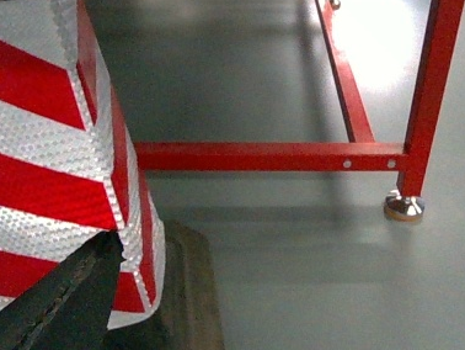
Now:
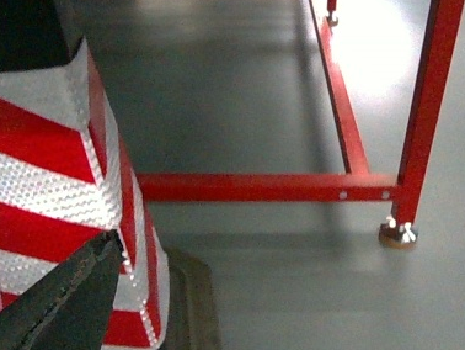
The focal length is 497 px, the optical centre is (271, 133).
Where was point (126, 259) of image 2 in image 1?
[117, 214]
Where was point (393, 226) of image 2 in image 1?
[398, 198]
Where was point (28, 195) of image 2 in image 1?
[12, 140]
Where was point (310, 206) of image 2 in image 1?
[313, 178]
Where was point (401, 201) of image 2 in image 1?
[407, 171]
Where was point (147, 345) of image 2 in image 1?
[140, 310]
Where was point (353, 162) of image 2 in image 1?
[357, 131]
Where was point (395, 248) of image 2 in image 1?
[401, 221]
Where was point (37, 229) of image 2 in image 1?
[22, 179]
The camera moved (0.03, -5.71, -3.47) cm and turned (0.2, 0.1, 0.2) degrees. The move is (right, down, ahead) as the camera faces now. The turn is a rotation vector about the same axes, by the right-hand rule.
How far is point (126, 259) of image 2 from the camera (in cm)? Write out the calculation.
Match in image 1: (117, 214)
Lens distortion: small
Corrected for the turn = (117, 214) rotated by (-0.2, -0.1, -0.2) degrees = (116, 216)
Shift in y = 216 - 259 = -43 px
Pixels from centre = 216 - 133 = 83 px
Depth = (focal length * move down - pixels from centre * move ahead) / shift = (497 * (-5.71) - 83 * (-3.47)) / (-43) = (-2837.87 - (-288.01)) / (-43) = -2549.86 / (-43) = 59.3 cm
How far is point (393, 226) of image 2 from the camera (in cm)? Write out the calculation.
Match in image 1: (398, 198)
Lens distortion: small
Corrected for the turn = (398, 198) rotated by (-0.2, -0.1, -0.2) degrees = (397, 199)
Shift in y = 199 - 226 = -27 px
Pixels from centre = 199 - 133 = 66 px
Depth = (focal length * move down - pixels from centre * move ahead) / shift = (497 * (-5.71) - 66 * (-3.47)) / (-27) = (-2837.87 - (-229.02)) / (-27) = -2608.85 / (-27) = 96.6 cm
